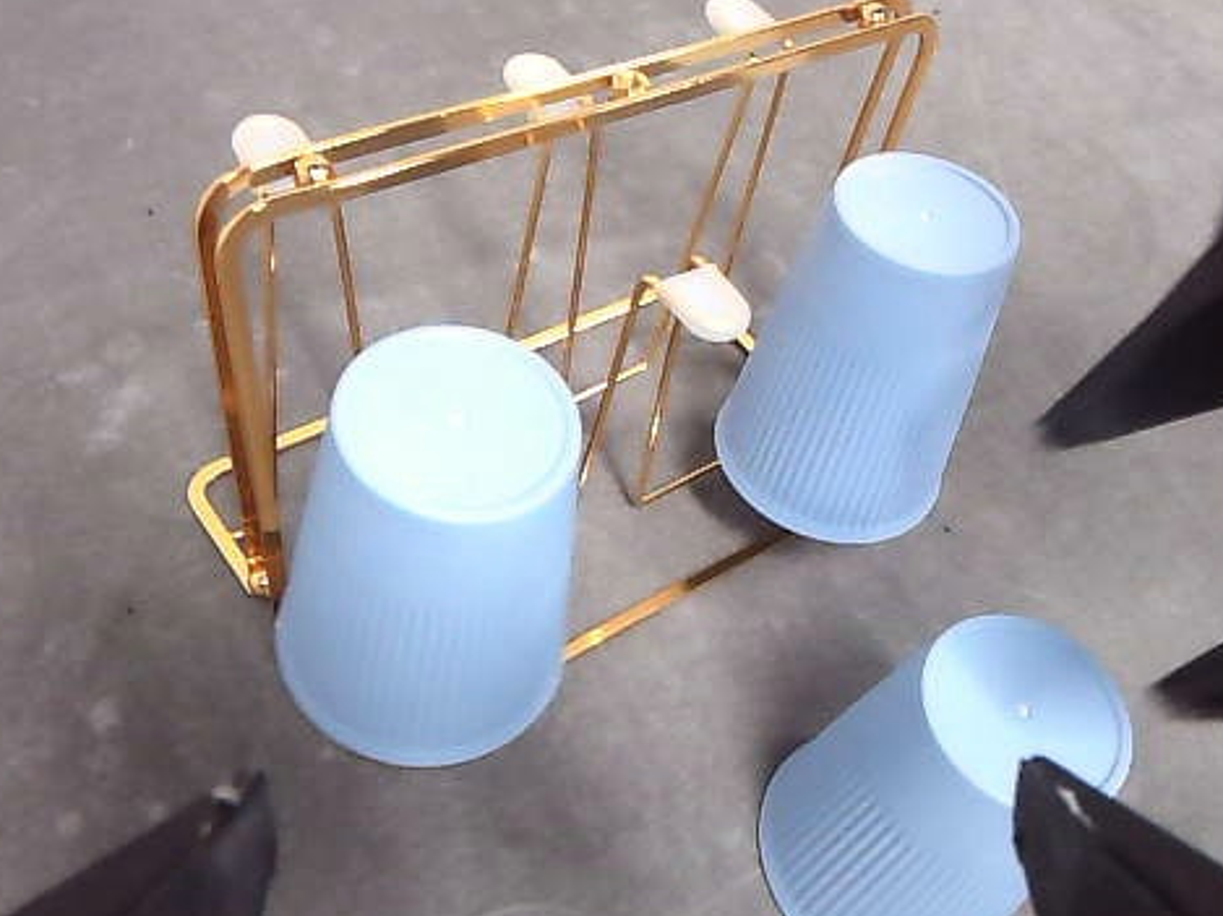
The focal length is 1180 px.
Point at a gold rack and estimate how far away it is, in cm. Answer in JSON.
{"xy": [329, 160], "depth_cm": 27.3}
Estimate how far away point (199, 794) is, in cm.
36.0
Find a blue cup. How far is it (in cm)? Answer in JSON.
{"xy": [423, 606], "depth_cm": 27.2}
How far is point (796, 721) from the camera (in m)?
0.415
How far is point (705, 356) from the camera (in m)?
0.503
